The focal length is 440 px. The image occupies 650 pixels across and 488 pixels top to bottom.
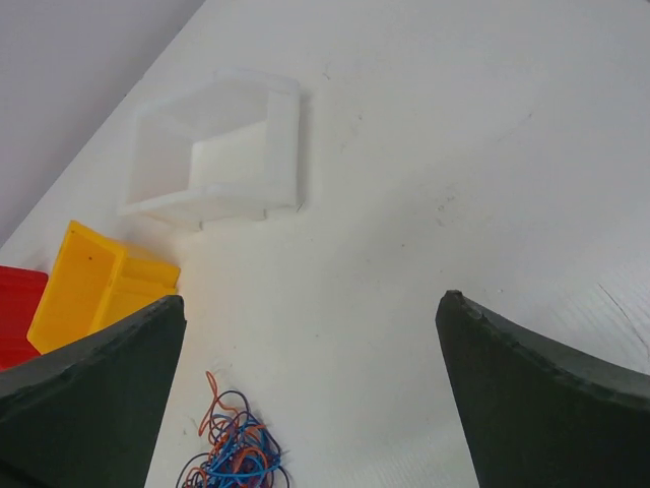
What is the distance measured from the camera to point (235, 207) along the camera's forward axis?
1.340ft

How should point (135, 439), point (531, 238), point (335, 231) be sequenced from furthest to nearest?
point (335, 231) > point (531, 238) > point (135, 439)

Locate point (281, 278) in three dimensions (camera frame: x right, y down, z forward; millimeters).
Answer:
(-42, 30, 397)

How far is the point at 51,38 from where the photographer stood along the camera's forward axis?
0.550 metres

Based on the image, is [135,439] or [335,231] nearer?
[135,439]

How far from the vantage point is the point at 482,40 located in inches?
13.66

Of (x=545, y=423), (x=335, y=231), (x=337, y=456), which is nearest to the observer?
(x=545, y=423)

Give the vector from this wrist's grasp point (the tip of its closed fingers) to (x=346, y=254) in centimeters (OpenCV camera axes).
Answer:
(2.4, -0.9, 21.7)

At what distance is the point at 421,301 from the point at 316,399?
11.8 cm

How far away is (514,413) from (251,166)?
39.3cm

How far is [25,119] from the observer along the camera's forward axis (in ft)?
2.013

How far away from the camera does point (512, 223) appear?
11.97 inches

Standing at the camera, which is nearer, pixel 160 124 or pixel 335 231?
pixel 335 231

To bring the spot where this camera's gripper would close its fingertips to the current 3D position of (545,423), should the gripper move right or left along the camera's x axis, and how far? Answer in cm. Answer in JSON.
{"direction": "right", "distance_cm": 4.8}

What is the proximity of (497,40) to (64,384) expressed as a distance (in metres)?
0.369

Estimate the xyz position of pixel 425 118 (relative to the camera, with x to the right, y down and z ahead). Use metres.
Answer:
(0.079, -0.103, 0.358)

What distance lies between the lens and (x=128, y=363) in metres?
0.102

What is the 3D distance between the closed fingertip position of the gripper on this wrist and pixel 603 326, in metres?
0.210

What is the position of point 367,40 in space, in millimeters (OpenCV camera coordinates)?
(37, -190, 408)

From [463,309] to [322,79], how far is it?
352 millimetres

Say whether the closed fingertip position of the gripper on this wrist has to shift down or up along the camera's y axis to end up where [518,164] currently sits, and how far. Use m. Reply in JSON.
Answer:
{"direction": "up", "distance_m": 0.073}

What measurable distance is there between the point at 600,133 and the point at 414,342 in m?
0.185

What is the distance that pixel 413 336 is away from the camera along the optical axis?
1.060 ft

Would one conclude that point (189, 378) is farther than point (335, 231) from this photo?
Yes

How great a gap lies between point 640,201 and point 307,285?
244 millimetres

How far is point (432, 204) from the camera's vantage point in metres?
0.338

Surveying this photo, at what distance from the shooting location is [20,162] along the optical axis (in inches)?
25.87
